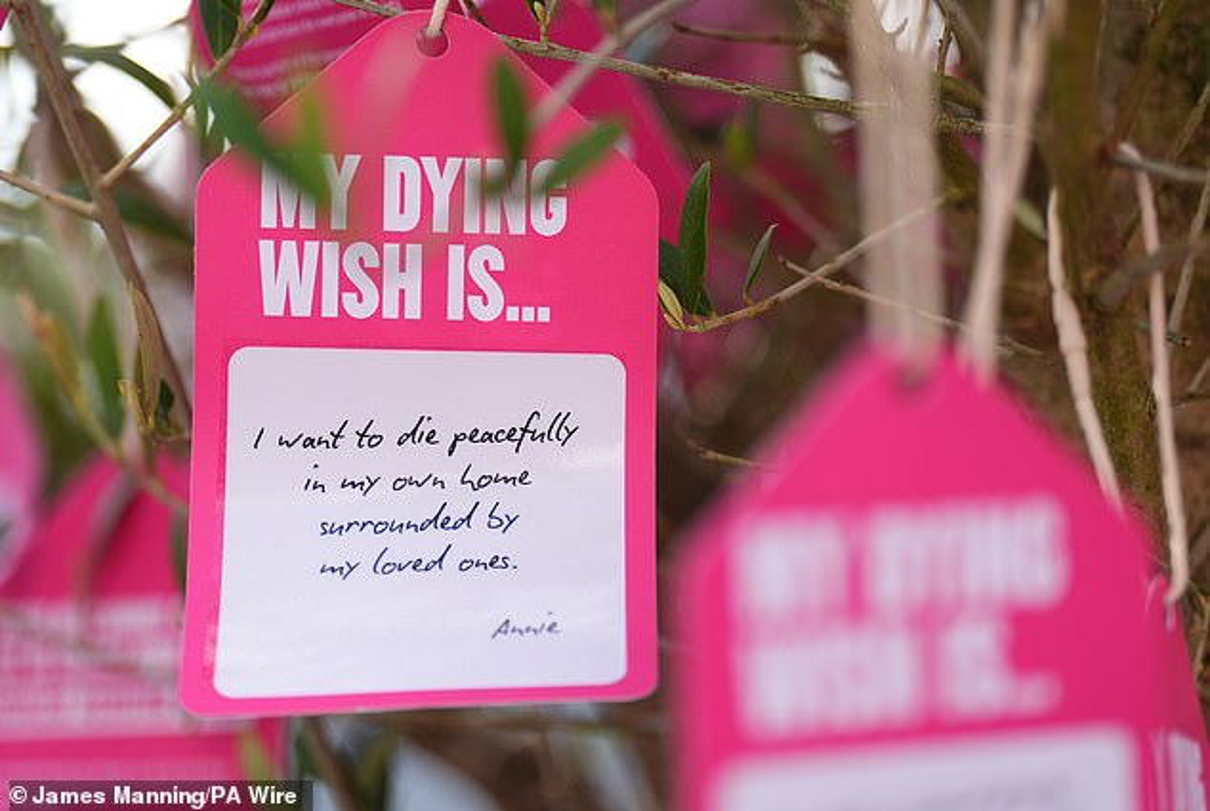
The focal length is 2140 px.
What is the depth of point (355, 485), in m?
0.44
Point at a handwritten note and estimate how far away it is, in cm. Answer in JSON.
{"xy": [422, 519], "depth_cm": 44.4}
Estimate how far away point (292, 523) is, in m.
0.44
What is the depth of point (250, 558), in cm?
43.7
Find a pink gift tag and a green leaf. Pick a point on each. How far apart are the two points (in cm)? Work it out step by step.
Pink gift tag: pixel (422, 409), depth ≈ 44.5 cm
Green leaf: pixel (695, 243), depth ≈ 46.0 cm
Gap across the image ≈ 6.8 cm
Depth gap = 46.0 - 44.5 = 1.5 cm
Straight-line distance = √(gap across the image² + depth gap²) = √(6.8² + 1.5²) = 7.0 cm
